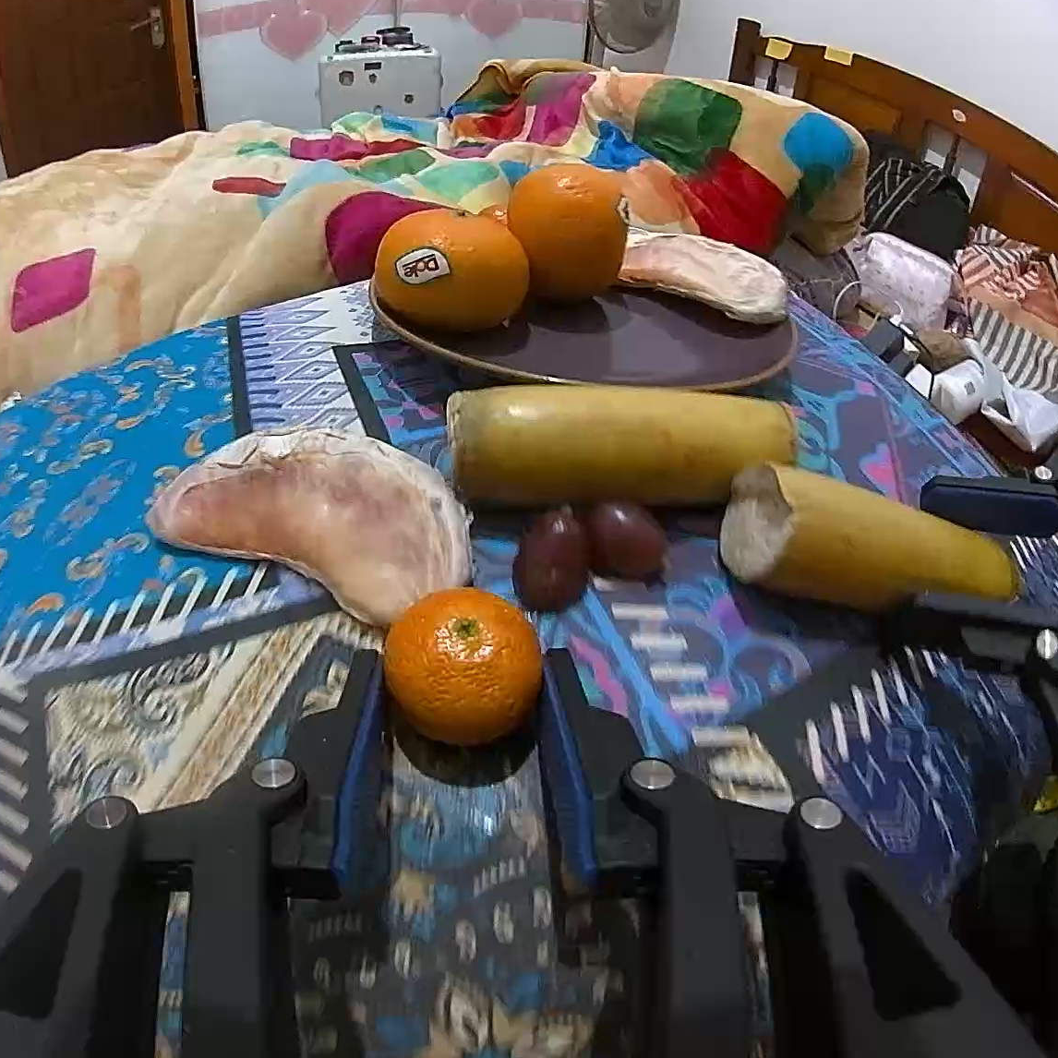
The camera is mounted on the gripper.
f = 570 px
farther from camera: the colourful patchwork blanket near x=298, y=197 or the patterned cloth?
the colourful patchwork blanket

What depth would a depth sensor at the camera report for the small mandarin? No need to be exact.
4 inches

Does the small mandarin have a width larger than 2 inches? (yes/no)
no

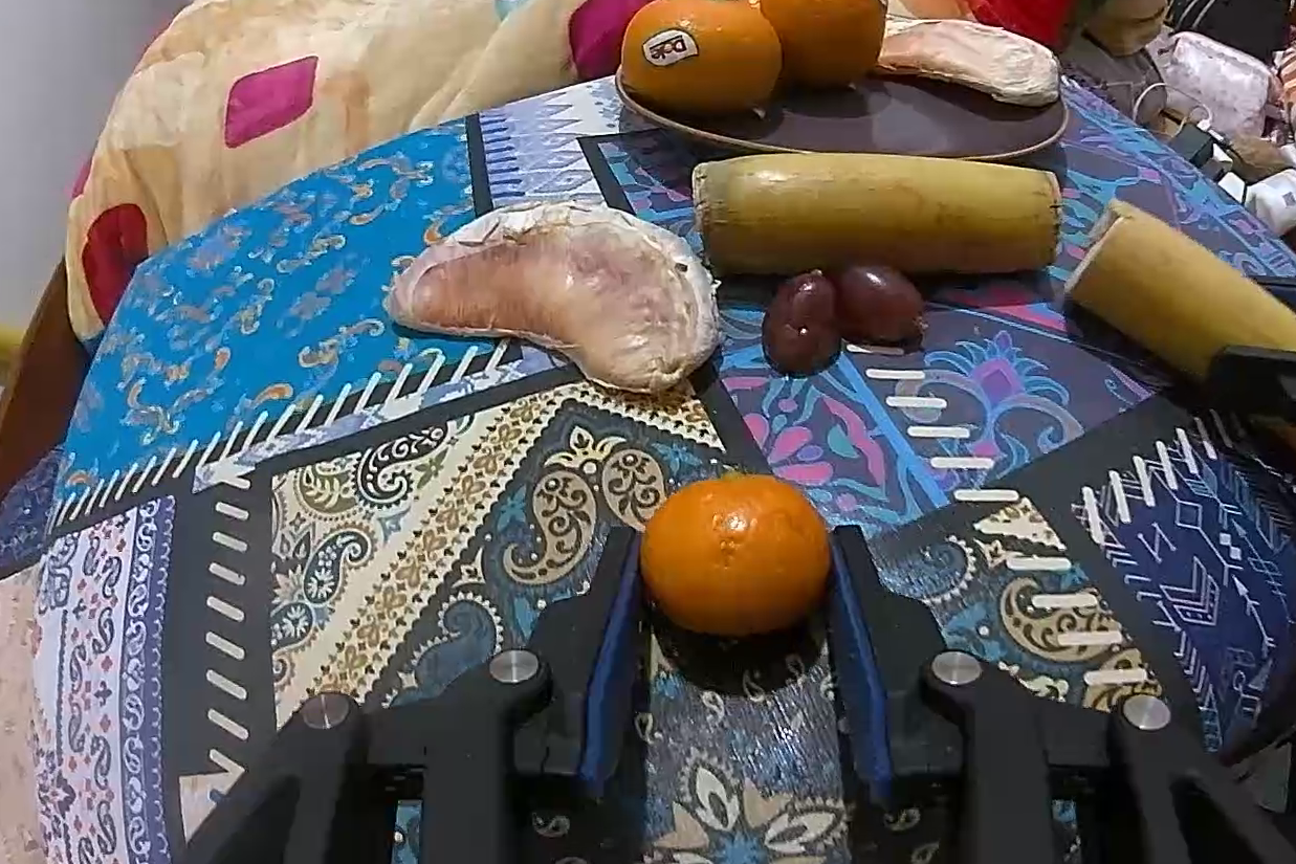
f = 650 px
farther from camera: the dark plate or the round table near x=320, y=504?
the dark plate

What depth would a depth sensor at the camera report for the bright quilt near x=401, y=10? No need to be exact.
17 inches

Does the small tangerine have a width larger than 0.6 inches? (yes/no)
yes

